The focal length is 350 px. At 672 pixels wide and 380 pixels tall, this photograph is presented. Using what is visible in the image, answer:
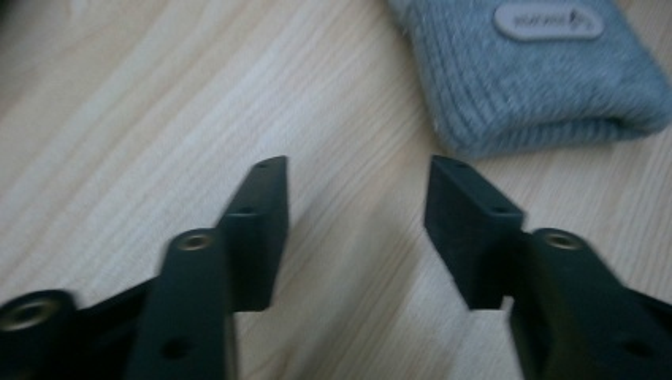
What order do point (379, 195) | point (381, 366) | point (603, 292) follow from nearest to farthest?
point (603, 292) → point (381, 366) → point (379, 195)

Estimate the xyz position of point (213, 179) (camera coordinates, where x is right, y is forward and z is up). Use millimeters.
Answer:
(-43, 119, 4)

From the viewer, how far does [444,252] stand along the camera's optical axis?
3.59 inches

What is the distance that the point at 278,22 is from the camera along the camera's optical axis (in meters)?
0.148

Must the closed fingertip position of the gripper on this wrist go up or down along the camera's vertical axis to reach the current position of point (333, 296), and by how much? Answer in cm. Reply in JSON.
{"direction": "down", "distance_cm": 3.2}

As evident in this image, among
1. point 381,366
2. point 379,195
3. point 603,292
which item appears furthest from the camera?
point 379,195

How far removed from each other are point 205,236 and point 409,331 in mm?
69

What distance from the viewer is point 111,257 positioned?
107mm

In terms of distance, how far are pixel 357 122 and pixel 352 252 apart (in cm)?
5.0

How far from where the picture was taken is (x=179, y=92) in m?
0.131

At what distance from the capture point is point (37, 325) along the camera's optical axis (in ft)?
0.180

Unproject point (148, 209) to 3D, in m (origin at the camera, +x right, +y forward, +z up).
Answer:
(-0.062, 0.114, -0.006)

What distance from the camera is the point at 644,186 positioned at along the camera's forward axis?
0.131m

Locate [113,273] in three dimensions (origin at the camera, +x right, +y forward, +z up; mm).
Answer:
(-69, 105, -26)

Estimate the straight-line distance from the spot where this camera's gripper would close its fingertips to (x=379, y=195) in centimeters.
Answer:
1.2

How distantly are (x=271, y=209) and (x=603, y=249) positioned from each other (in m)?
0.117

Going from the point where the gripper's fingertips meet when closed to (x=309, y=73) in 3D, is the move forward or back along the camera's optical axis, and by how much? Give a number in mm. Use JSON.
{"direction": "forward", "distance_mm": 27}

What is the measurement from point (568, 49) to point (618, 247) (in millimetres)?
71

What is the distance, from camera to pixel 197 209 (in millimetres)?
115

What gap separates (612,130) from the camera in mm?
122

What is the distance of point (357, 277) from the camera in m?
0.111

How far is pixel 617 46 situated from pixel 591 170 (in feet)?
0.147

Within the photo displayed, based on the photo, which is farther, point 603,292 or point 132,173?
point 132,173

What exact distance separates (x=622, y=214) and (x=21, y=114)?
0.222m

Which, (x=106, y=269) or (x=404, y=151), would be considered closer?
(x=106, y=269)

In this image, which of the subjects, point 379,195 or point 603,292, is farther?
point 379,195

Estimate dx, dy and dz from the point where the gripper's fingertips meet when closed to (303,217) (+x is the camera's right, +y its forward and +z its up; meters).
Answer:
(-0.021, 0.005, -0.007)
